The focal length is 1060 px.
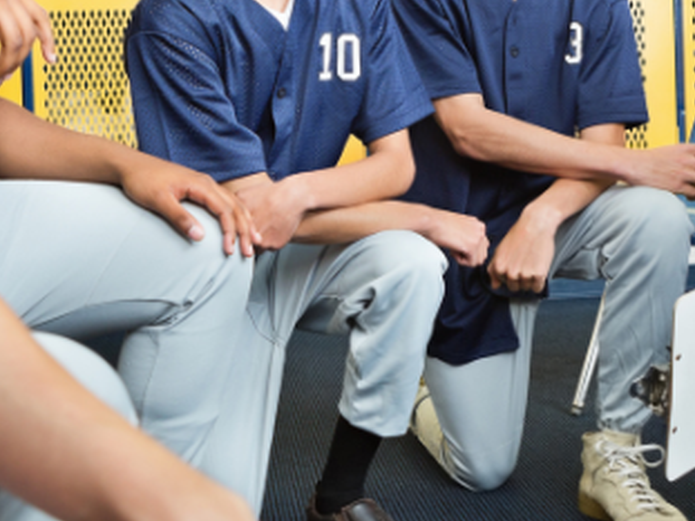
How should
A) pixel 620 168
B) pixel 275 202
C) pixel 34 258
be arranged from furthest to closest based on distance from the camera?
pixel 620 168, pixel 275 202, pixel 34 258

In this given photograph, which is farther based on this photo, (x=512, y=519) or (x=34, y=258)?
(x=512, y=519)

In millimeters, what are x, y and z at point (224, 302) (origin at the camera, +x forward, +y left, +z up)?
(1414, 161, -54)

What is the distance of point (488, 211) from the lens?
2.21m

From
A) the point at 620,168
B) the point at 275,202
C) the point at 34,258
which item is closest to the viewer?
the point at 34,258

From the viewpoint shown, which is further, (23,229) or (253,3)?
(253,3)

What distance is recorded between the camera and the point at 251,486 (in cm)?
166

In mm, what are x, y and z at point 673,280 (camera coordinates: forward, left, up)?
(1945, -595, -35)

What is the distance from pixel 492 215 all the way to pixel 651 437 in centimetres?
62

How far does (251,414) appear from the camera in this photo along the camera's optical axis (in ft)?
5.55

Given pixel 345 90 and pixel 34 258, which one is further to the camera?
pixel 345 90

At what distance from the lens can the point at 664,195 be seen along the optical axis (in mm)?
1998

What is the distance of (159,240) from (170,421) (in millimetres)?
246

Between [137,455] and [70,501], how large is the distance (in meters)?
0.05

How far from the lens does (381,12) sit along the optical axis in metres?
2.00

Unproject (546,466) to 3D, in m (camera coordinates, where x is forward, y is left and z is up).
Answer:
(2.21, -0.40, -0.41)

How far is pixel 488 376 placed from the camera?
2068 mm

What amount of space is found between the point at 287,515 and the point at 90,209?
90cm

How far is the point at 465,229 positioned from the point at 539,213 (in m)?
0.18

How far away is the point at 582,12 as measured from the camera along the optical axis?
87.1 inches

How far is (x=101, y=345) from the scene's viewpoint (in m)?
3.70

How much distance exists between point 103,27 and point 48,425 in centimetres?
367

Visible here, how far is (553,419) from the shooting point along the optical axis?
8.41ft
